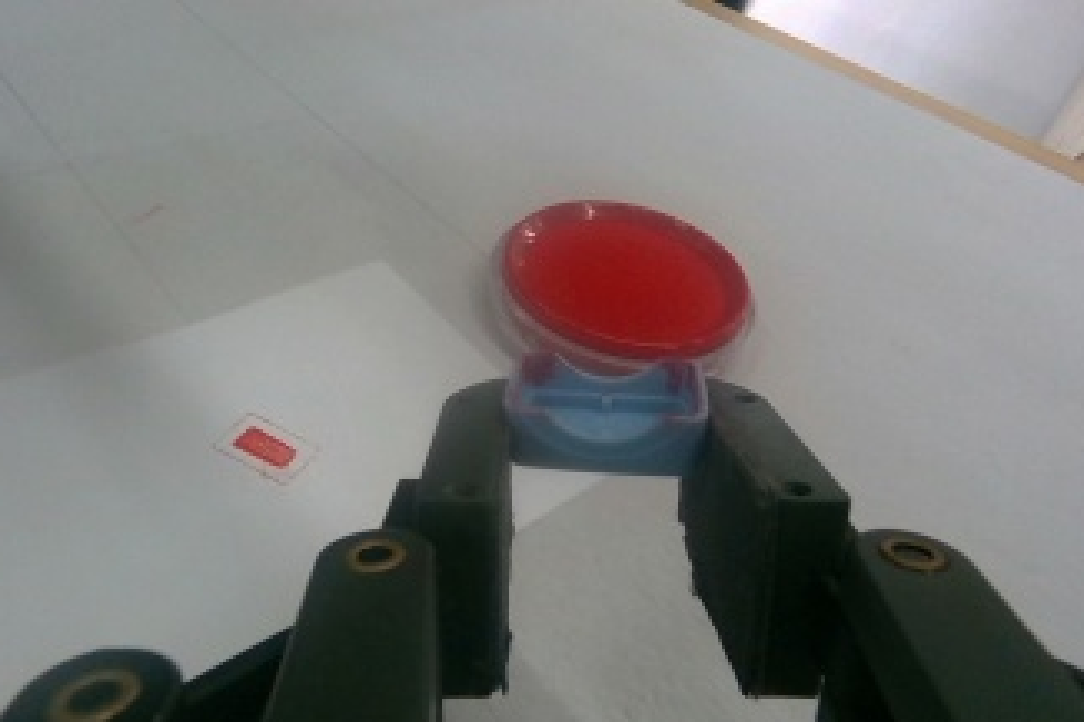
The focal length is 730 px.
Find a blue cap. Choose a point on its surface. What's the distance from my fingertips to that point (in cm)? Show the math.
Where the fingertips would meet: pixel (591, 440), depth ≈ 11.2 cm
Blue cap: pixel (603, 414), depth ≈ 8.1 cm
Forward = object depth - fingertip depth = 8.1 - 11.2 = -3.1 cm
Right of the fingertips ≈ -0.1 cm
Down from the fingertips ≈ -0.5 cm
Distance = √(forward² + right² + down²) = √((-3.1)² + (-0.1)² + (-0.5)²) = 3.1 cm
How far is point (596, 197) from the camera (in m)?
0.275
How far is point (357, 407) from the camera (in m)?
0.183
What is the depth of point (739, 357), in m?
0.219
